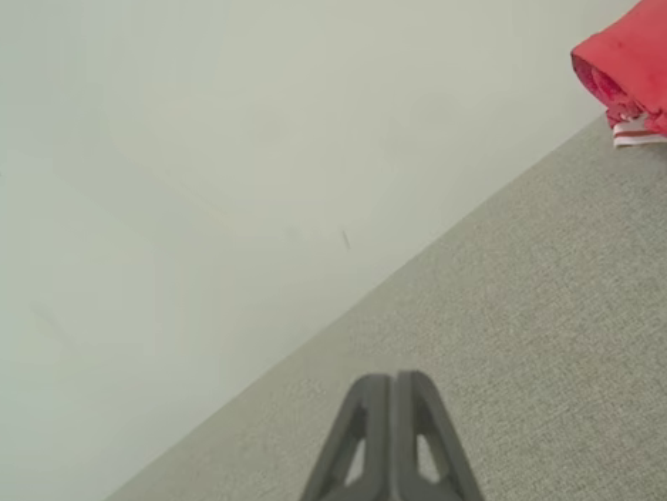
Give me the depth of the spot at (445, 373). -> 31.4cm.
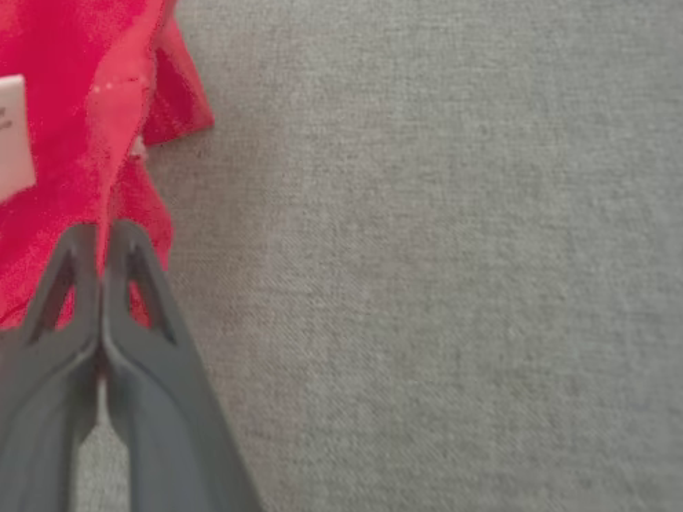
Give me the depth of the spot at (357, 315). -> 16.5cm.
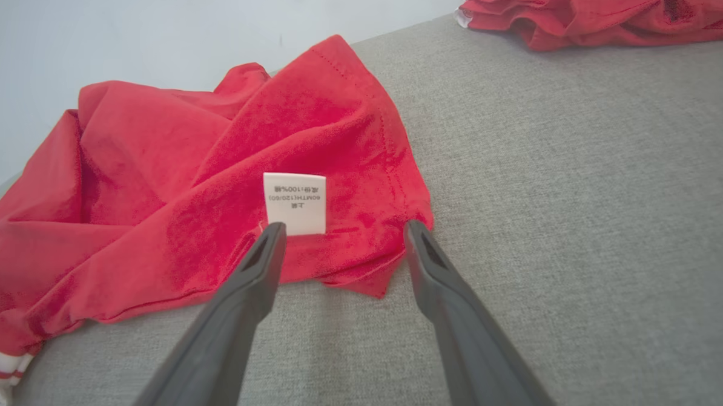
Give me the depth of the spot at (487, 37). -> 26.8cm.
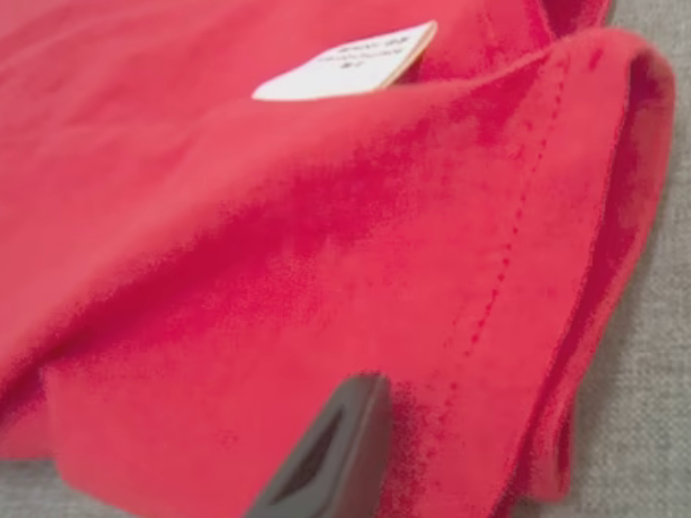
Give me the depth of the spot at (459, 301). -> 11.9cm.
